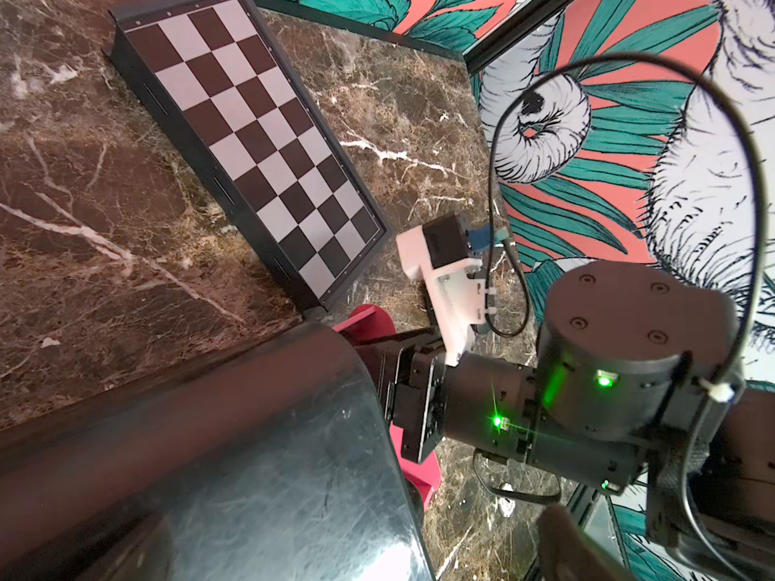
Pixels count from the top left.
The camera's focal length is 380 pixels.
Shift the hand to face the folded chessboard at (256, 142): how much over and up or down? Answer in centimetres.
left 7.8, then up 6.9
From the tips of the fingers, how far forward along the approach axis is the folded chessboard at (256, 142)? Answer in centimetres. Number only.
27.4
